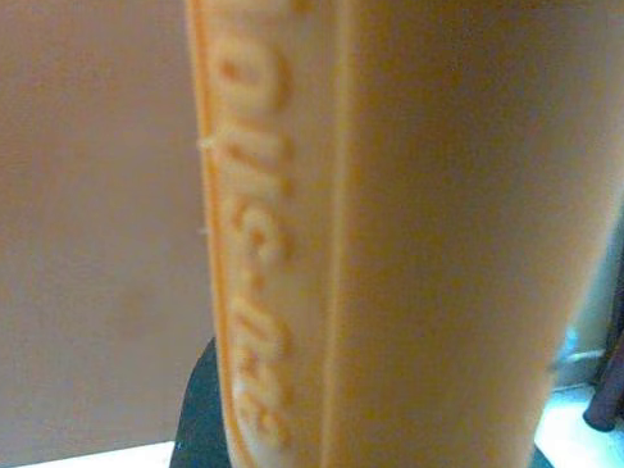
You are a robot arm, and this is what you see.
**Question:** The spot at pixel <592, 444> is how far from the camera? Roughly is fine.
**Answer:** 0.93 metres

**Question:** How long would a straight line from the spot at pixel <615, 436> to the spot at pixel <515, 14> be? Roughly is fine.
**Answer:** 1.10 metres

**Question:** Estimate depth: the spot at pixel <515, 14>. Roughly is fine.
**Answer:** 0.04 metres

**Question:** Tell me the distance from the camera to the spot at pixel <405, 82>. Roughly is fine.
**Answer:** 0.04 metres

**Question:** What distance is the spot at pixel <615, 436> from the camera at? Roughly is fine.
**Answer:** 0.94 metres

